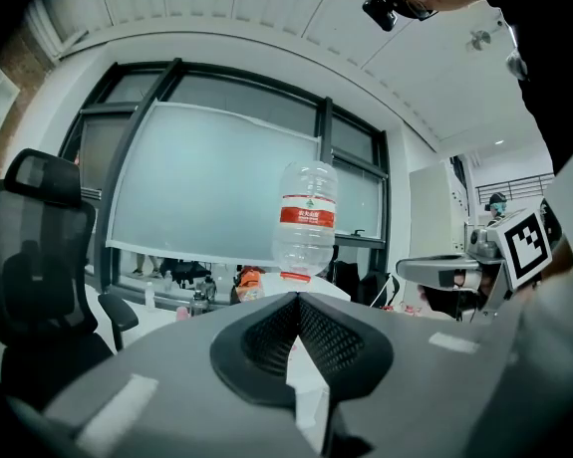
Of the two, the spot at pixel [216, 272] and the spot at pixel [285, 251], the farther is the spot at pixel [216, 272].
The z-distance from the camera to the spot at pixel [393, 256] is 137 cm.
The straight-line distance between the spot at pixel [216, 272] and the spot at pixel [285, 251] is 83 cm.
